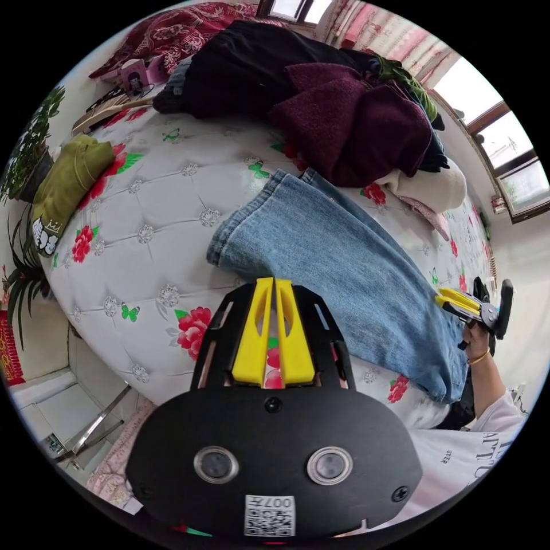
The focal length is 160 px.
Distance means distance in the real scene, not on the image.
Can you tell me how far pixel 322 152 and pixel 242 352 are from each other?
313 mm

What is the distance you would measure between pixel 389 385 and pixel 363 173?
43.5 centimetres

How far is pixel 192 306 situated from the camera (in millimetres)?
204

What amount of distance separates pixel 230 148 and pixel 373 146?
277 mm

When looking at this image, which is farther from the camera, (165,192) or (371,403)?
(165,192)

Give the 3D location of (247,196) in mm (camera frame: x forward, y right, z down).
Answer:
(239, -48, -132)

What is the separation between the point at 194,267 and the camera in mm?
211

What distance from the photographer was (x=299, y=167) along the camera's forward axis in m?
0.268

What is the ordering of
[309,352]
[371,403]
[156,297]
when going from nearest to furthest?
[371,403] < [309,352] < [156,297]

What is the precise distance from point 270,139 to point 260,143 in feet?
0.092

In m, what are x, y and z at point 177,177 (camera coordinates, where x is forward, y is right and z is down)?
(0.219, -0.176, -0.177)

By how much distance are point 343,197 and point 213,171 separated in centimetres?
23.9

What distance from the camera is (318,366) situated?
64mm

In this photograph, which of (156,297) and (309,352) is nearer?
(309,352)

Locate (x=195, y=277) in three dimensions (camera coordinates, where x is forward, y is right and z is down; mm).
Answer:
(210, -116, -1)

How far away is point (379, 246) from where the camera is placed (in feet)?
0.830

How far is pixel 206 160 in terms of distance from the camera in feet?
0.765

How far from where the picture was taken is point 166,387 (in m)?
0.171

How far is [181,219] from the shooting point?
0.704ft

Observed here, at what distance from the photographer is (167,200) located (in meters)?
0.212

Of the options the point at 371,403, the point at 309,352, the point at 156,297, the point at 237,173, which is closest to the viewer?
the point at 371,403

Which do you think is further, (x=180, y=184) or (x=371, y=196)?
(x=371, y=196)

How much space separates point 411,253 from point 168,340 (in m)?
0.507
